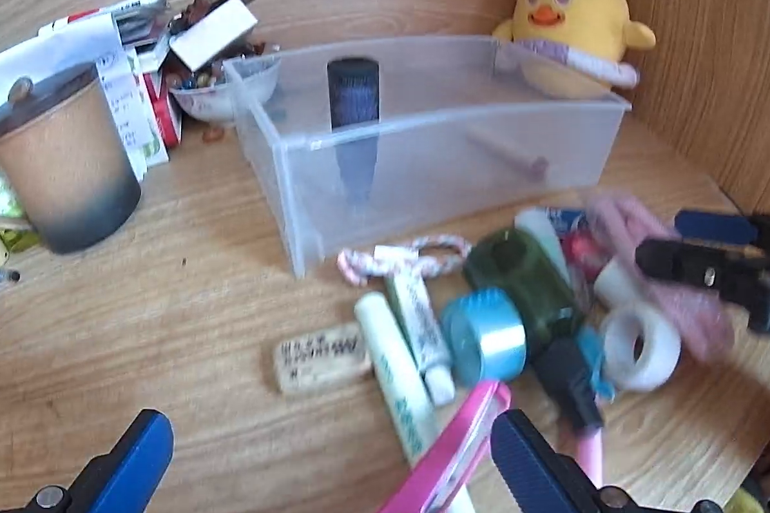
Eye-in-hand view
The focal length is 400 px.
Q: For someone standing behind the camera and looking the same way, is the green jar to their right or left?
A: left
B: right
A: B: right
Q: In which direction, leftward or rightward from the camera, would a sideways sweep of the eraser bring it into contact with the brown lidded mug?
A: leftward
B: rightward
A: A: leftward
Q: If a tool sweeps the eraser leftward in the camera image, does the eraser get closer to the brown lidded mug?
A: no
B: yes
A: B: yes
Q: To crop the eraser out of the photo while keeping the brown lidded mug, which edge should you trim from: top or bottom?
A: top
B: bottom
A: B: bottom
